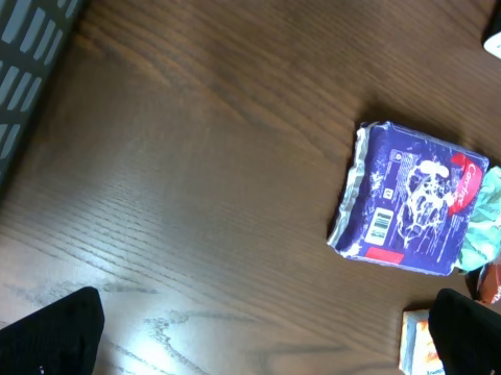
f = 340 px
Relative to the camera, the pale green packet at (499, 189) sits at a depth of 35 cm.
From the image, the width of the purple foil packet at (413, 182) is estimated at 12 cm.
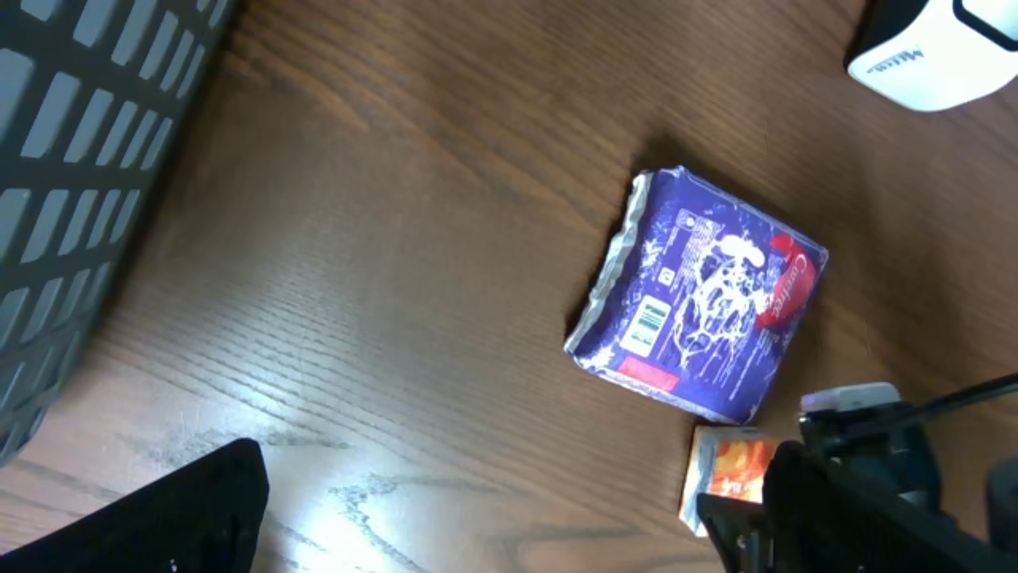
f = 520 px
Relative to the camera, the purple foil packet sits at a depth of 30 cm.
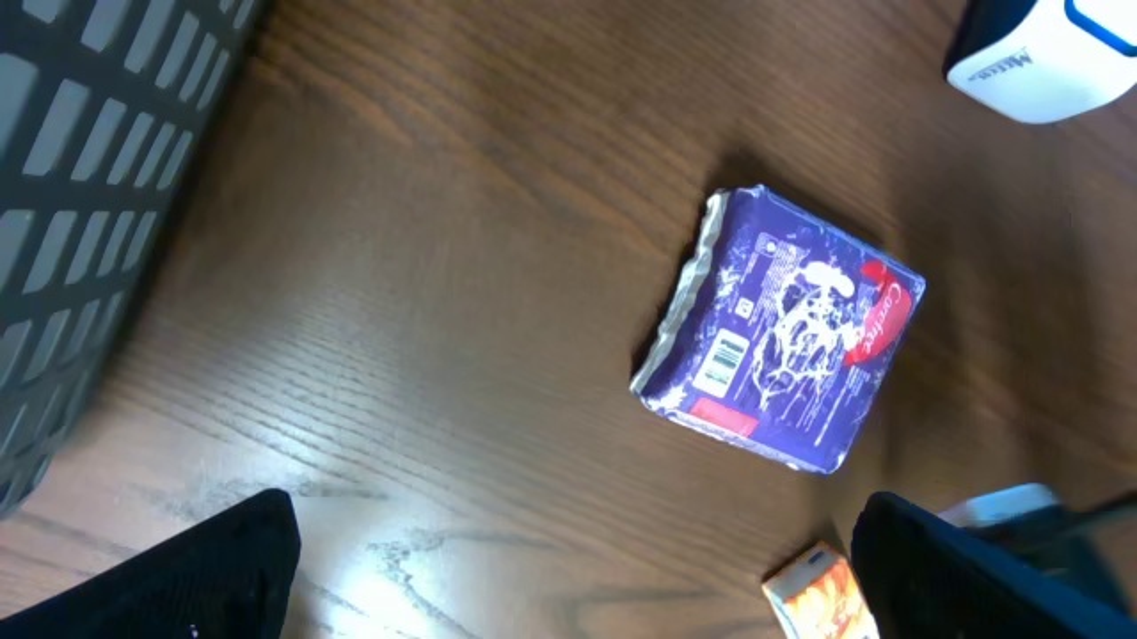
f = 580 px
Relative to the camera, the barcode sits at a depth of 30 cm.
